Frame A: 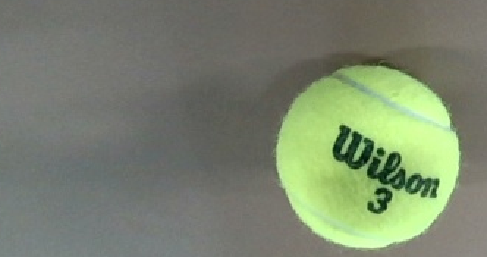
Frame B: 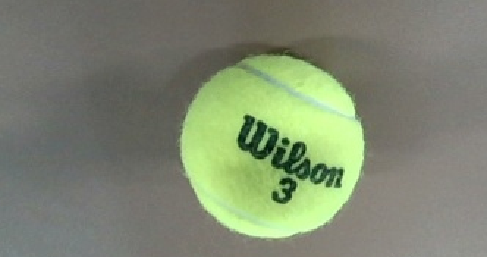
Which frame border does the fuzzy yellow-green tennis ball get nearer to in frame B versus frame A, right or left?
left
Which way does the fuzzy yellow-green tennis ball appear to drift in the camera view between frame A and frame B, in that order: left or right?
left
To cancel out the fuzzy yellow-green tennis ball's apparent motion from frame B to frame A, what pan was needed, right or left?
right
